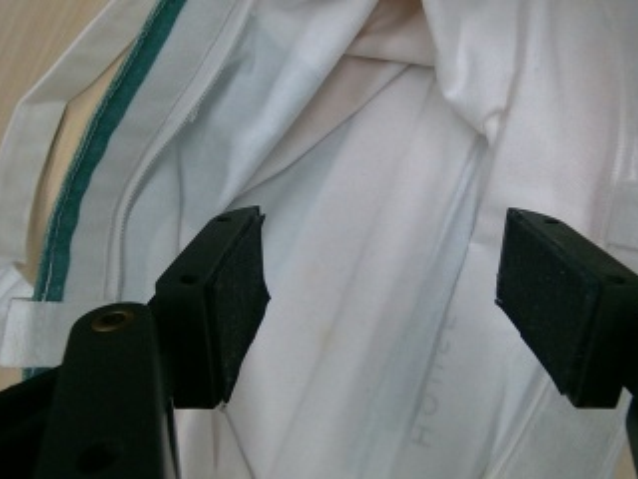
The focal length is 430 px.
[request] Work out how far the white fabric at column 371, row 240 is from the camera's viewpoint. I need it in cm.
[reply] 21.4
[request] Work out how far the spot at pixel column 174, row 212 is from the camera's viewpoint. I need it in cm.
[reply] 21.1
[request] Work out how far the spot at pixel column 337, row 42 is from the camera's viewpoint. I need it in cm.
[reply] 20.1
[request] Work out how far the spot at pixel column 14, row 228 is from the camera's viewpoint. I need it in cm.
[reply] 27.7
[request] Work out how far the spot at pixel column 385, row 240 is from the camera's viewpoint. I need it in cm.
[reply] 21.1
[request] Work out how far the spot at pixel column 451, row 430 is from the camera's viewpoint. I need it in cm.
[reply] 16.2
